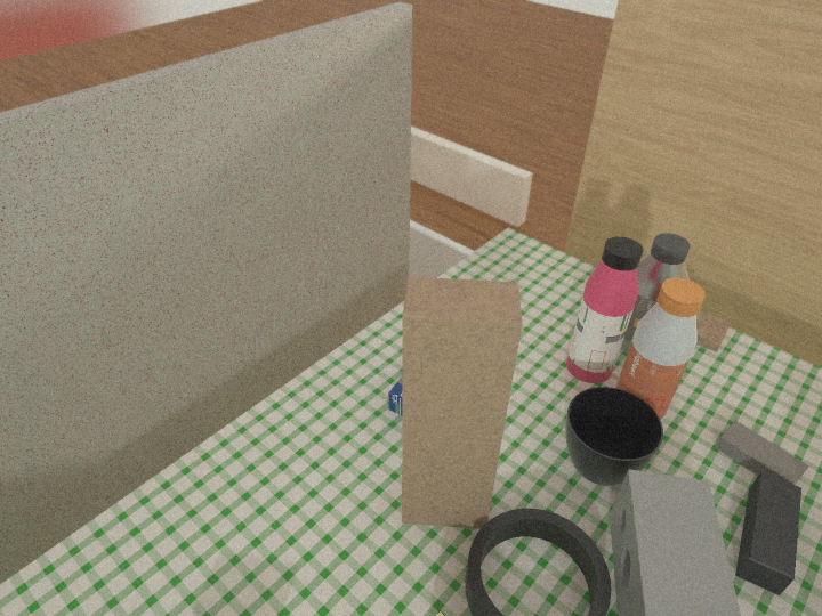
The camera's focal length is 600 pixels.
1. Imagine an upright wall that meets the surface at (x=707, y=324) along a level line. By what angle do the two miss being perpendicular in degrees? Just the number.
0
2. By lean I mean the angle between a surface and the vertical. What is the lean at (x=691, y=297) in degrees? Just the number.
89
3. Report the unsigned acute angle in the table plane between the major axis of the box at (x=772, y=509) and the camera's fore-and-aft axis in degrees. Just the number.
29
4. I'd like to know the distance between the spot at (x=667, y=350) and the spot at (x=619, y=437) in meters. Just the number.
0.093
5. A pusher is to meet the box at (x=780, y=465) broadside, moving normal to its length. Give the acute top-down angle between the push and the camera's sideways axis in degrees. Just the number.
42
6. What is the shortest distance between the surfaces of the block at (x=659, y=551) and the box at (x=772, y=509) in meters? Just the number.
0.030
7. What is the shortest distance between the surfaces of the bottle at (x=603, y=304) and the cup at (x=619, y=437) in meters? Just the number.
0.050
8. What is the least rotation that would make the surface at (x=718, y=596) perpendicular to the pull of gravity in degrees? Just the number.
0
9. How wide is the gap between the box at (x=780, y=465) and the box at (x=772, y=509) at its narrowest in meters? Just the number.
0.009
